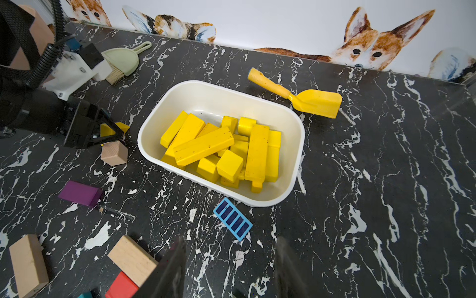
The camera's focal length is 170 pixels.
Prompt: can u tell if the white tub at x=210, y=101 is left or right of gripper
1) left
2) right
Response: 1) left

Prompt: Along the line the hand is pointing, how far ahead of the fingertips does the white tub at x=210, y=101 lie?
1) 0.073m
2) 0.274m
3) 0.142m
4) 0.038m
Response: 2) 0.274m

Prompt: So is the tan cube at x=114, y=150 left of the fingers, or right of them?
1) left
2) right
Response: 1) left

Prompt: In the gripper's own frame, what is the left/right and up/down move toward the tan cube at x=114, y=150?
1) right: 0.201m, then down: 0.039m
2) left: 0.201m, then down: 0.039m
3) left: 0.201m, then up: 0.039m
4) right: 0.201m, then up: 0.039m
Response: 2) left: 0.201m, then down: 0.039m

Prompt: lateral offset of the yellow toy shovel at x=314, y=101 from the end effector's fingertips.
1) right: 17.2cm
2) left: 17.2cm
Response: 1) right: 17.2cm

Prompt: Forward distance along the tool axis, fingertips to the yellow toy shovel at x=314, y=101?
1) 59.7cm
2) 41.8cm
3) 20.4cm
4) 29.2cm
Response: 4) 29.2cm

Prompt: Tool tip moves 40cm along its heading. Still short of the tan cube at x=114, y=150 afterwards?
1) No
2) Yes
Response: 1) No

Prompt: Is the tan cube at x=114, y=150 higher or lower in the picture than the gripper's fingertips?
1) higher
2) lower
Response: 1) higher

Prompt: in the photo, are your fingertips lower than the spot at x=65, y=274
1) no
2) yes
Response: 1) no

